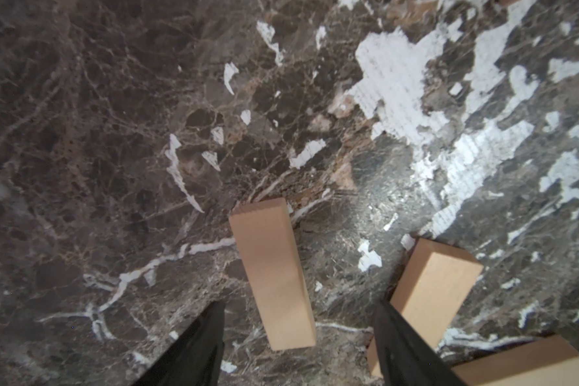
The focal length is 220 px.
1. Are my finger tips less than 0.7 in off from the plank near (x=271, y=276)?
No.
